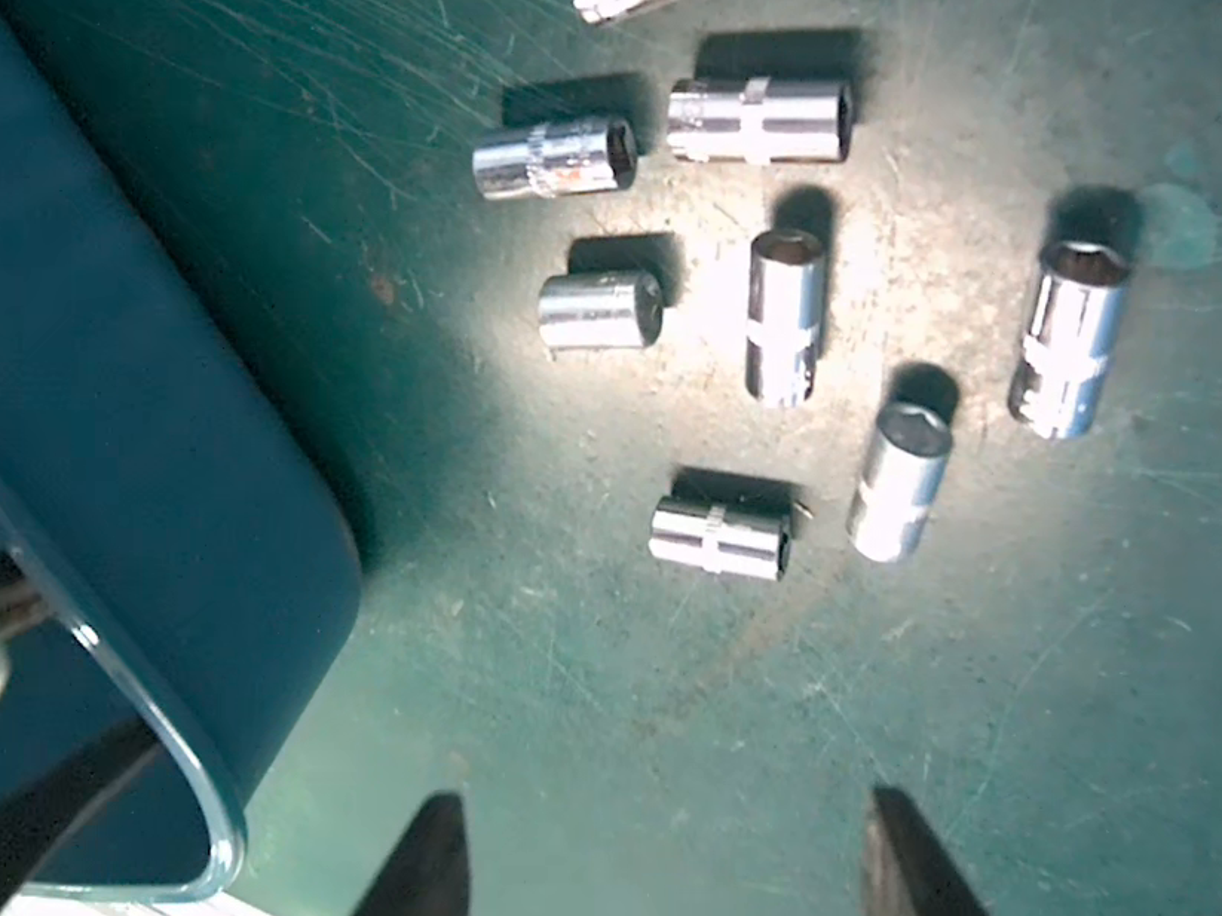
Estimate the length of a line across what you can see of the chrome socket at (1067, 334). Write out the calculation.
True size ≈ 2.7 cm
Edges: (1045, 436), (1089, 242)
Size in the image = sqrt((1089 - 1045)^2 + (436 - 242)^2) = 199 px
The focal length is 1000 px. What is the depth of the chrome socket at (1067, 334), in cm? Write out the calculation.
Depth = focal length * true size / size in the image = 1000 * 2.7 / 199 = 13.6 cm
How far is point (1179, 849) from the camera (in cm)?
19.2
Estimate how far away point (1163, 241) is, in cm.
14.0
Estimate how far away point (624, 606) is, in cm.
21.7
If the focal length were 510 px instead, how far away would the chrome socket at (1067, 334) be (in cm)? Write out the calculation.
Depth = focal length * true size / size in the image = 510 * 2.7 / 199 = 6.9 cm
